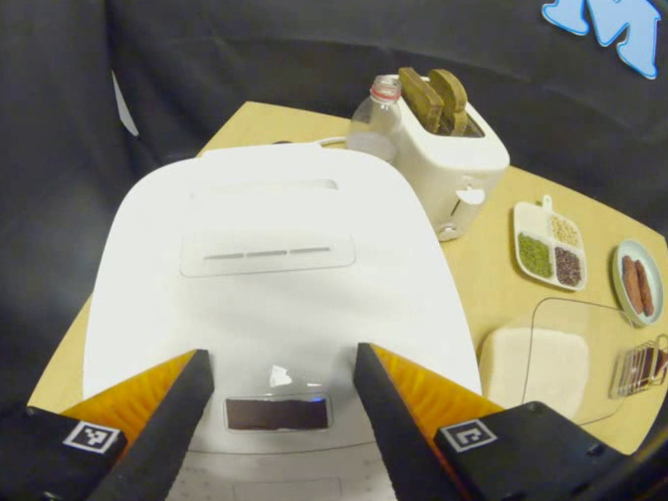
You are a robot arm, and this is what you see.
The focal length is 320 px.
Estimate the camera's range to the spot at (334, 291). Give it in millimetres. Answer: It's about 203 mm away.
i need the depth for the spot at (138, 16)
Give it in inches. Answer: Approximately 16.4 in.
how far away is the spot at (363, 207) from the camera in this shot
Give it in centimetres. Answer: That's 24.7 cm.
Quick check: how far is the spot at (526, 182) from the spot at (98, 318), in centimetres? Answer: It's about 73.1 cm.
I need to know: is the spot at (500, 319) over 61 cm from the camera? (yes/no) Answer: No
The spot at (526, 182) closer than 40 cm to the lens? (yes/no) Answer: No
